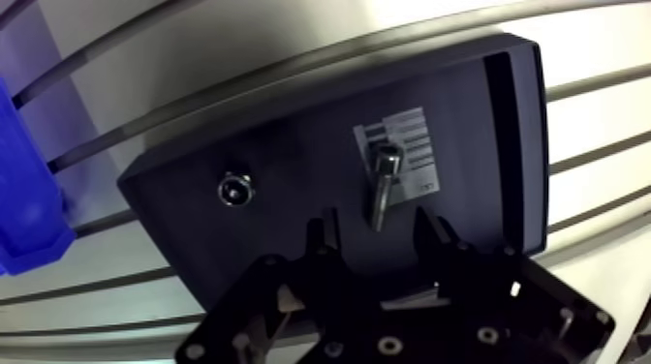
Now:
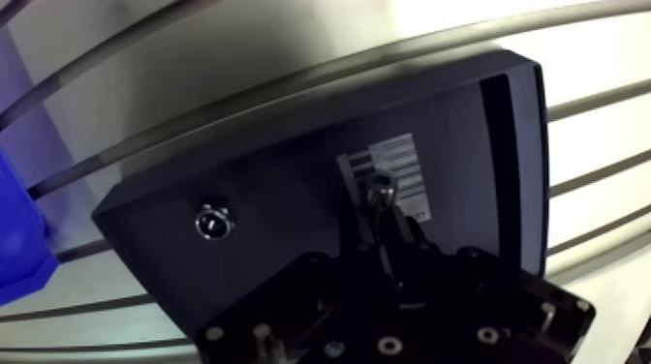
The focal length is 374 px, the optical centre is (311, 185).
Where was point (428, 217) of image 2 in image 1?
[437, 188]
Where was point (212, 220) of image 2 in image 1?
[233, 188]
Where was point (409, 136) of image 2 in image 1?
[420, 109]
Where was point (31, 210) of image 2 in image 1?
[50, 182]
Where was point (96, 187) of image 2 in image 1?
[118, 158]
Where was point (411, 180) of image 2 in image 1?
[421, 151]
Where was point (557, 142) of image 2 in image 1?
[555, 121]
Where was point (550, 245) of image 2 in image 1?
[551, 222]
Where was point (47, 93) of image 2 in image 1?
[74, 67]
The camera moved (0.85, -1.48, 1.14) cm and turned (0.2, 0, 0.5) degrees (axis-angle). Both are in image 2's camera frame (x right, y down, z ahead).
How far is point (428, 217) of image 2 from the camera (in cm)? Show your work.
Match in image 1: (437, 188)
Lens distortion: small
With the camera's turn undone = (437, 188) rotated by (-0.2, 0, -0.5) degrees = (437, 188)
Parallax in y = 188 - 217 = -29 px
Pixels from centre = 188 - 185 = 3 px
Depth = (focal length * move down - pixels from centre * move ahead) / parallax = (374 * (-1.48) - 3 * 1.14) / (-29) = (-553.52 - 3.42) / (-29) = -556.94 / (-29) = 19.2 cm
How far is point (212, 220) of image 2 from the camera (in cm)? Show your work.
Match in image 1: (233, 188)
Lens distortion: small
With the camera's turn undone = (233, 188) rotated by (-0.2, 0, -0.5) degrees = (233, 190)
Parallax in y = 190 - 220 = -30 px
Pixels from centre = 190 - 185 = 5 px
Depth = (focal length * move down - pixels from centre * move ahead) / parallax = (374 * (-1.48) - 5 * 1.14) / (-30) = (-553.52 - 5.7) / (-30) = -559.22 / (-30) = 18.6 cm
